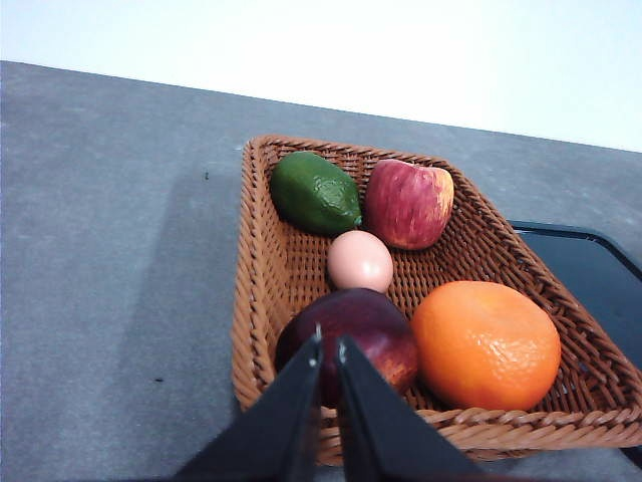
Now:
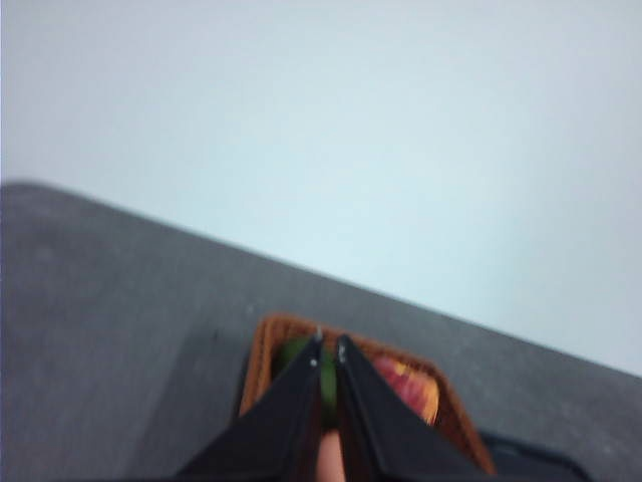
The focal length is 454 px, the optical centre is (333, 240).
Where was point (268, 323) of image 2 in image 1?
[255, 145]
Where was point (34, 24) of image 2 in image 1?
out of view
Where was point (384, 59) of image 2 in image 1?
out of view
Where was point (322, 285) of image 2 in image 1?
[313, 116]
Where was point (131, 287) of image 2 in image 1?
[103, 142]
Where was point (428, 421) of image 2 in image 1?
[445, 206]
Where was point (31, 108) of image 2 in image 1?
out of view
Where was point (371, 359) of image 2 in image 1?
[376, 165]
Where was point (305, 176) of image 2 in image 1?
out of view
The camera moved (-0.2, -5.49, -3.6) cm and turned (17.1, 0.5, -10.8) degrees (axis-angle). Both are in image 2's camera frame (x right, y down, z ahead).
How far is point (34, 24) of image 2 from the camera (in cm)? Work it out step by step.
In image 1: out of view, so can't triangulate
Depth ≈ 61.5 cm
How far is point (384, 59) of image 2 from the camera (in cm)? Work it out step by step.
In image 1: out of view, so can't triangulate
Depth ≈ 66.5 cm
